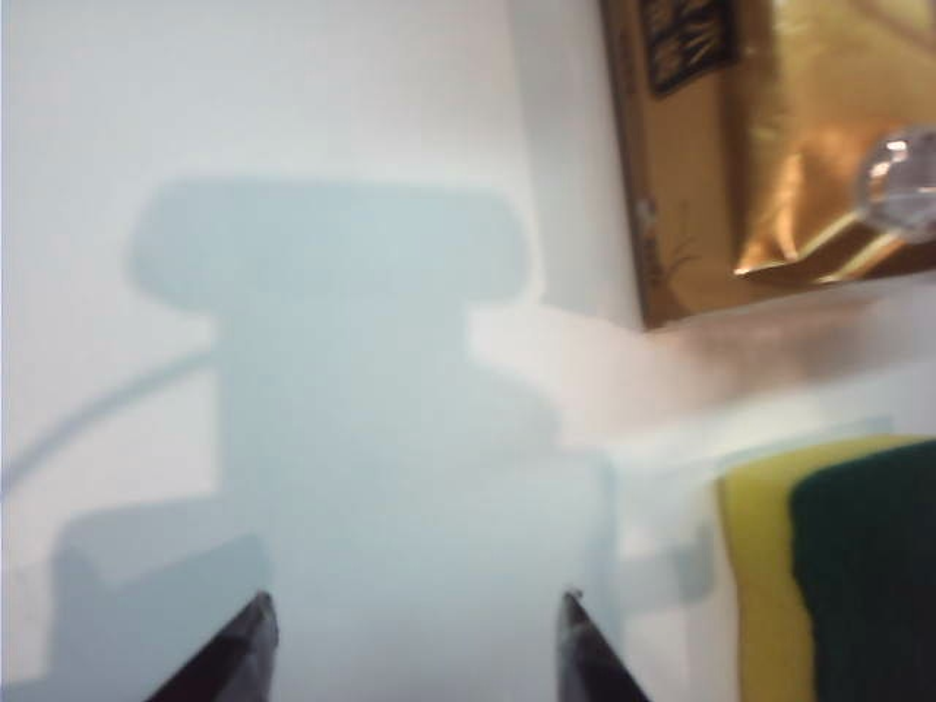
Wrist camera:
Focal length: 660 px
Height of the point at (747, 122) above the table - 42 mm
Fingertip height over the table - 56 mm
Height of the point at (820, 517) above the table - 28 mm
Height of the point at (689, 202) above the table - 24 mm
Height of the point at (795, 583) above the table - 24 mm
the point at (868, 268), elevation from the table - 55 mm
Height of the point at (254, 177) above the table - 0 mm
